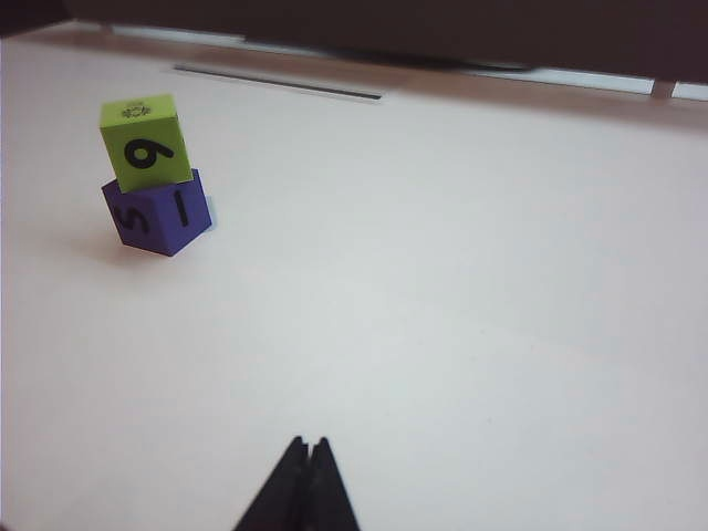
If the thin dark strip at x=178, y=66 and the purple block at x=160, y=218 swapped places, would the thin dark strip look smaller to the camera afterward?
Answer: no
If you ran a tape measure from the lens to each object, which of the thin dark strip or the purple block at x=160, y=218 would give the smaller reading?
Answer: the purple block
To bring the purple block at x=160, y=218 to the middle of the view, should the viewport pan left or right?
Answer: left
Of the two upright gridlines in a rule-of-thirds overlay, which one, right or left, is more distant from the green block at x=141, y=133?
Answer: right
After turning the picture upside down, would the purple block at x=160, y=218 end up nearer the bottom edge than the green block at x=141, y=133?
Answer: no
In a top-bottom mirrored copy of this photo, which side shows the thin dark strip, right or left?
Answer: left
